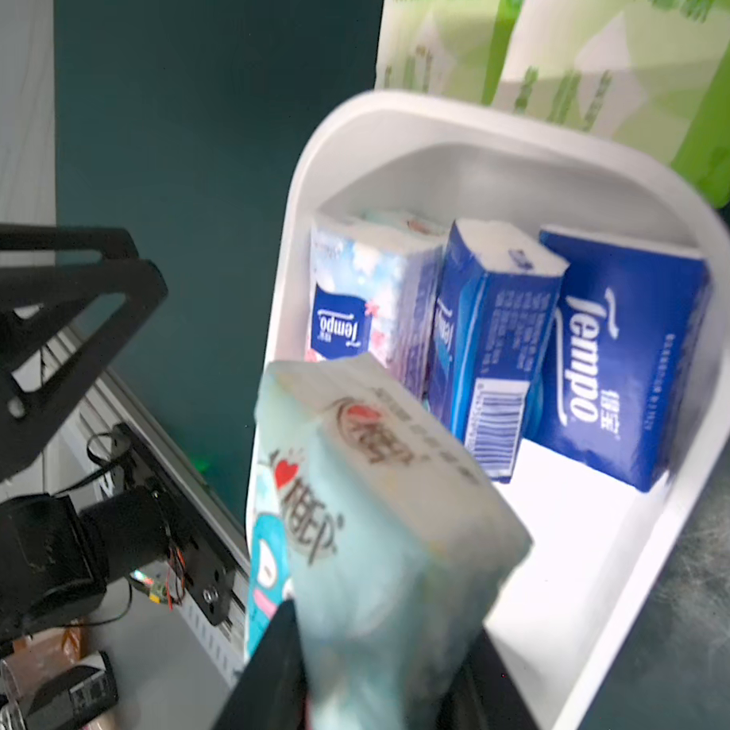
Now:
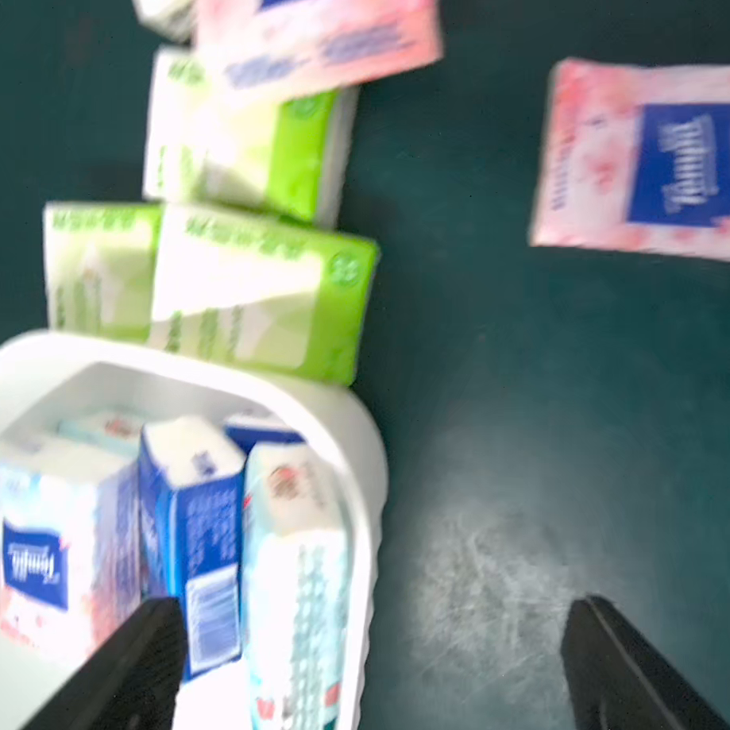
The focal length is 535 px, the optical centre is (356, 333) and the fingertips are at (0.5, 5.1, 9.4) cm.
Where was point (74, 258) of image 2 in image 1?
[409, 31]
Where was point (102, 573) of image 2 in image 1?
[397, 351]
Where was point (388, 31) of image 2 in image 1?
out of view
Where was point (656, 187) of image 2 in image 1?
out of view
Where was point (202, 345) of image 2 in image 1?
[552, 116]
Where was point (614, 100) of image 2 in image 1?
out of view
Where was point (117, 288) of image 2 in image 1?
[451, 65]
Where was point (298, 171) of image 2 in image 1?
out of view
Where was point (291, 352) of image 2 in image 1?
[663, 141]
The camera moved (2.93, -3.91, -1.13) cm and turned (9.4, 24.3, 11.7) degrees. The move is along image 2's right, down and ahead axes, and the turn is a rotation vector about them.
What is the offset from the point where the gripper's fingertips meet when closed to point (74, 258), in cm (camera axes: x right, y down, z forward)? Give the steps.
Match in image 1: (409, 31)
Lens distortion: small, but non-square pixels can throw off triangulation
Estimated depth ≈ 22.3 cm
Right of the camera ≈ -11.8 cm
Down from the camera ≈ -2.9 cm
Offset = (right, down, depth) - fingertips = (-11.8, -2.9, 22.3) - (0.5, 5.1, 9.4) = (-12.3, -8.0, 12.9) cm
Between the fingers? no
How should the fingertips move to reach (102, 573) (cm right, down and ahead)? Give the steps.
Match in image 1: (397, 351)
Lens distortion: small, but non-square pixels can throw off triangulation
Estimated depth ≈ 20.5 cm
Right of the camera ≈ -9.8 cm
Down from the camera ≈ 8.6 cm
Offset = (right, down, depth) - fingertips = (-9.8, 8.6, 20.5) - (0.5, 5.1, 9.4) = (-10.3, 3.5, 11.1) cm
Between the fingers? no
